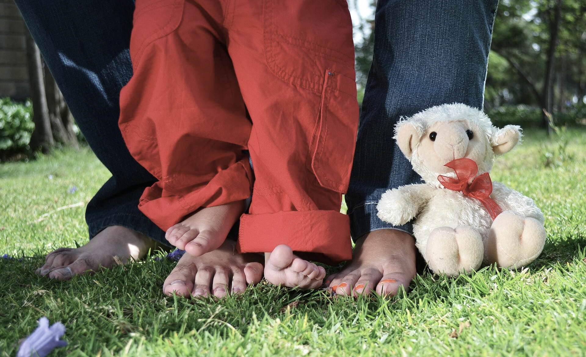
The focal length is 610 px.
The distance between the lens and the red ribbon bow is 651 mm.
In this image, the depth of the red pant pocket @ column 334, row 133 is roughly 654 mm.
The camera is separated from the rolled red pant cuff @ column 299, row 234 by 623 mm.
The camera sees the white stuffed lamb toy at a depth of 655 mm.
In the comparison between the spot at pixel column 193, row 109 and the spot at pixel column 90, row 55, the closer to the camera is the spot at pixel column 193, row 109.
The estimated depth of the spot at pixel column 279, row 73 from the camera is 644 mm.
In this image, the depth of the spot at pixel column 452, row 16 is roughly 705 mm.
